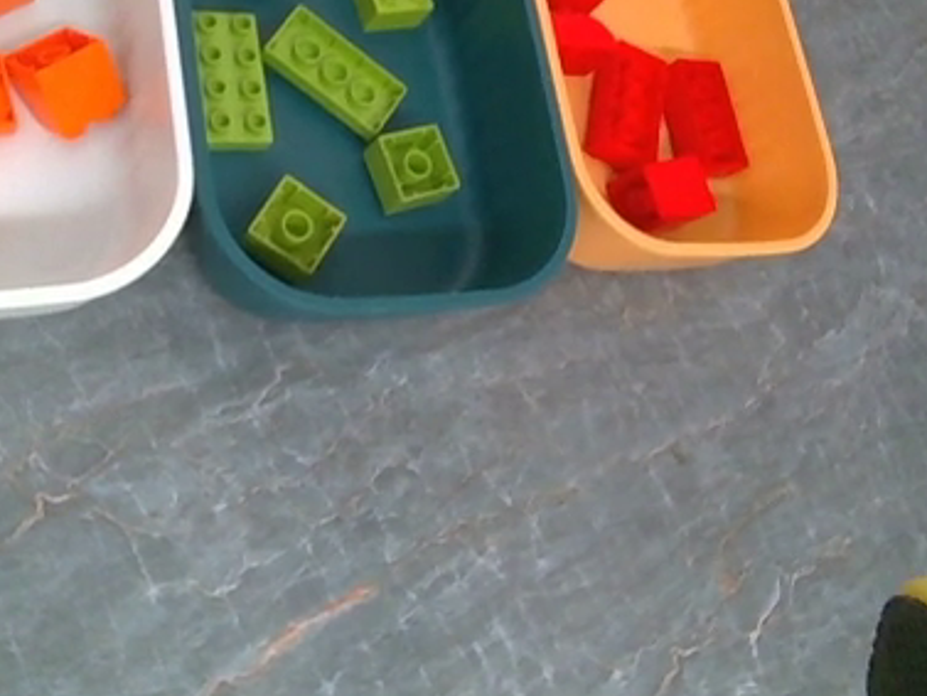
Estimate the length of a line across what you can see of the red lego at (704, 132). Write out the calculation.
Real size: about 6.5 cm
Edges: (685, 60), (715, 174)
Size in the image = sqrt((715 - 685)^2 + (174 - 60)^2) = 118 px
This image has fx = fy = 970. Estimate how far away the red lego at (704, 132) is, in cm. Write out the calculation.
Distance from the camera = focal length * real size / size in the image = 970 * 6.5 / 118 = 53.4 cm
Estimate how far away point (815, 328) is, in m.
0.54
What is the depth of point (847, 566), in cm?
50.0
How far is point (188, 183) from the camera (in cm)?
34.5
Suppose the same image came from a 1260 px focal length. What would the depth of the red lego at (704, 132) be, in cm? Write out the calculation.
Distance from the camera = focal length * real size / size in the image = 1260 * 6.5 / 118 = 69.4 cm
